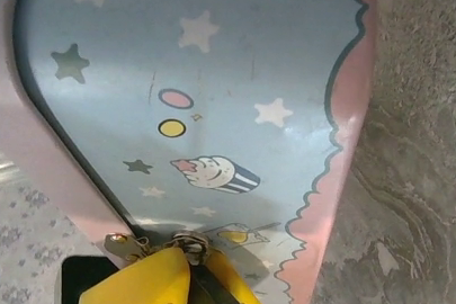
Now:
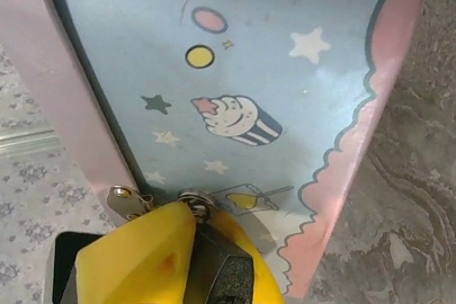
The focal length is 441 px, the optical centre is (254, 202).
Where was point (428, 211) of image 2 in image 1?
[407, 220]
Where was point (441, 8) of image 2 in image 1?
[400, 35]
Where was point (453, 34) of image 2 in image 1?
[412, 58]
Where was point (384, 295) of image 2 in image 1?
[377, 301]
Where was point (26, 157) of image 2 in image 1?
[31, 182]
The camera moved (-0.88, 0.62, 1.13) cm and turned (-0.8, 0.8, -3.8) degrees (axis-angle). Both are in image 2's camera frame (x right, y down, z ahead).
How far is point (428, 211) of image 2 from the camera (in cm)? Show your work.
In image 1: (407, 220)
Lens distortion: small
Corrected for the turn = (407, 220) rotated by (0.8, -0.8, 3.8) degrees = (399, 224)
Disparity in x = 399 - 428 = -29 px
Pixels from centre = 399 - 254 = 145 px
Depth = (focal length · move right - pixels from centre · move ahead) / disparity = (441 · (-0.88) - 145 · 1.13) / (-29) = (-388.08 - 163.85) / (-29) = -551.93 / (-29) = 19.0 cm
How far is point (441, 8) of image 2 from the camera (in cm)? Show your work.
In image 1: (400, 35)
Lens distortion: small
Corrected for the turn = (400, 35) rotated by (0.8, -0.8, 3.8) degrees = (405, 39)
Disparity in x = 405 - 441 = -36 px
Pixels from centre = 405 - 254 = 151 px
Depth = (focal length · move right - pixels from centre · move ahead) / disparity = (441 · (-0.88) - 151 · 1.13) / (-36) = (-388.08 - 170.63) / (-36) = -558.71 / (-36) = 15.5 cm
